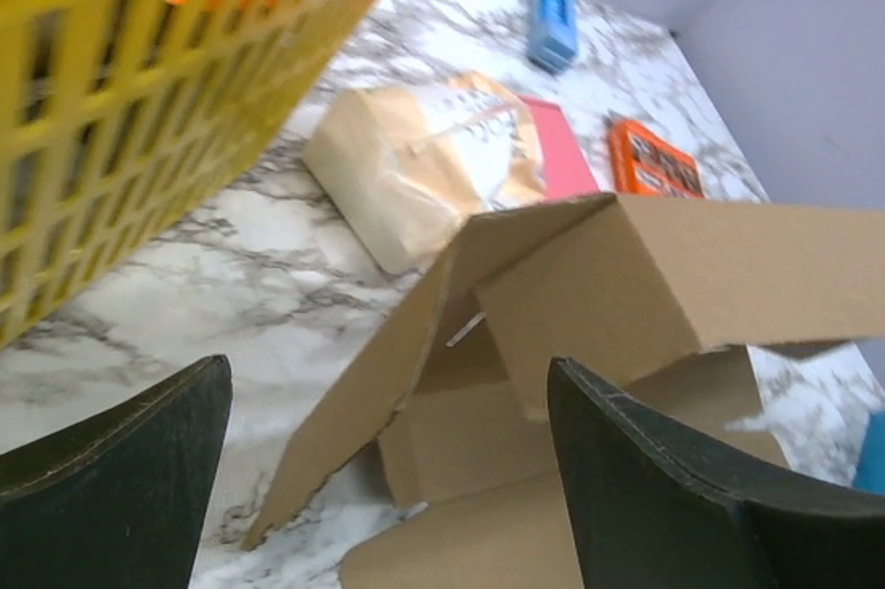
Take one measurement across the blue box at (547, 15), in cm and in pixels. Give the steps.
Real size ~ 4.8 cm
Edge pixels: (530, 15), (575, 15)
Apparent size = 575 - 530 = 45 px
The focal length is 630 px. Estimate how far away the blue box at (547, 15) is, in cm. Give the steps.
Distance = focal length * real size / apparent size = 630 * 4.8 / 45 = 67.2 cm
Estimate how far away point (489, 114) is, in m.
0.390
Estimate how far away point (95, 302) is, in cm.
28.9
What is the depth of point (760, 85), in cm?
80.7
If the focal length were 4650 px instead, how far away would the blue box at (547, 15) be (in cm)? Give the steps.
Distance = focal length * real size / apparent size = 4650 * 4.8 / 45 = 496.0 cm
